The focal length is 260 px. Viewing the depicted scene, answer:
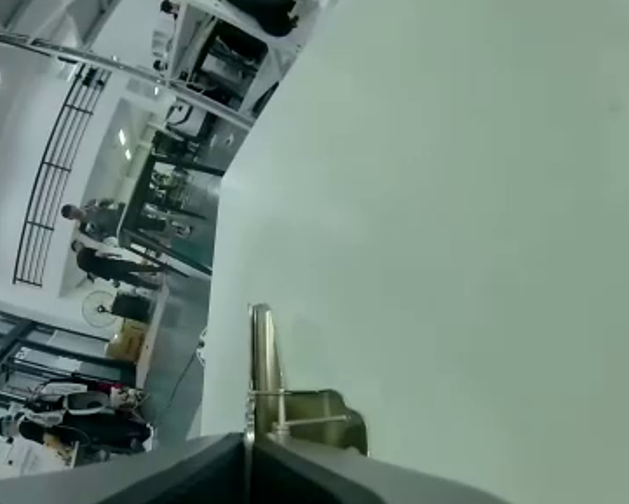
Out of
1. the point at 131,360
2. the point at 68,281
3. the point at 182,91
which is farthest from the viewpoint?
the point at 68,281

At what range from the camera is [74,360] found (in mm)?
3263

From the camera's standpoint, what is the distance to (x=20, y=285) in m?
3.926

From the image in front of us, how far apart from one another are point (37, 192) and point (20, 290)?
8.104 ft

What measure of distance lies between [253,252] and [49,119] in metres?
7.507

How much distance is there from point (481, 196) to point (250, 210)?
0.272 m

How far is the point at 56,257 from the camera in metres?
4.475

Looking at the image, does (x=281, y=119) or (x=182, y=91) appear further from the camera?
(x=182, y=91)

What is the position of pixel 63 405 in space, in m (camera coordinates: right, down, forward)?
(-2.274, 1.373, 1.447)

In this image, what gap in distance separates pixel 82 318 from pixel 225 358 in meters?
6.594

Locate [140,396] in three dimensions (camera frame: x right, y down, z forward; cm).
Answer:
(-218.3, 183.7, 254.4)

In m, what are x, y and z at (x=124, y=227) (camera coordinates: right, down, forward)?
(-1.111, -0.189, 1.321)

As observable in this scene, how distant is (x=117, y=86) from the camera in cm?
481.2

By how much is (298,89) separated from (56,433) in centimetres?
308.4

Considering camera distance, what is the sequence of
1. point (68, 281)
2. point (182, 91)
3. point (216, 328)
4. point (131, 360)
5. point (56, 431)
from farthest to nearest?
point (68, 281), point (131, 360), point (56, 431), point (182, 91), point (216, 328)

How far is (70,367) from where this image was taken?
10.054 ft

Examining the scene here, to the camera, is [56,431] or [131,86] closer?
[56,431]

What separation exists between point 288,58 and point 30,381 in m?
5.256

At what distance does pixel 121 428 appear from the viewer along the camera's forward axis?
5.613 ft

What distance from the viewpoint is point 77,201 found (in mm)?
4691

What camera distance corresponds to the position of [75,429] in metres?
1.391

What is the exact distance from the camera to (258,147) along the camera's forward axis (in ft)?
1.294

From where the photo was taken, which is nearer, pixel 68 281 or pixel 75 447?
pixel 75 447
